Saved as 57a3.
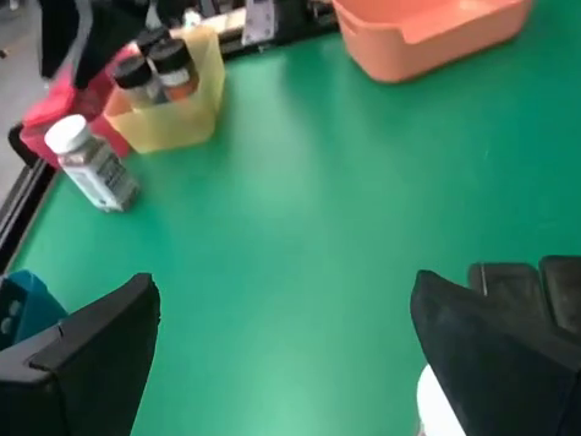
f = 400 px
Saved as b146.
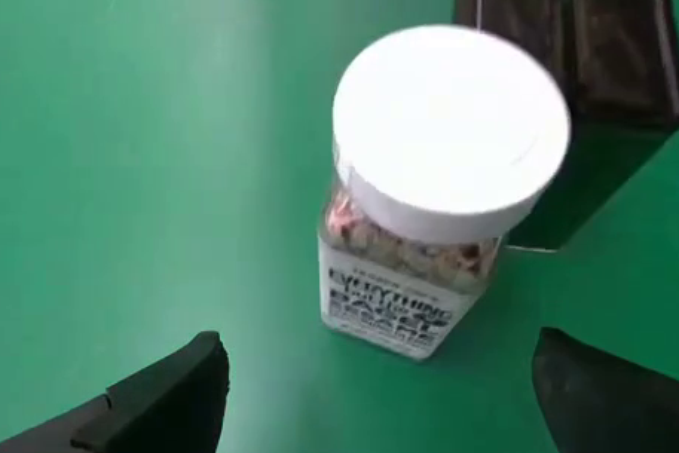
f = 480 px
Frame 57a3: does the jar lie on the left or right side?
left
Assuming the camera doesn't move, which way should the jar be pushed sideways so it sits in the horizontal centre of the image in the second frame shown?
left
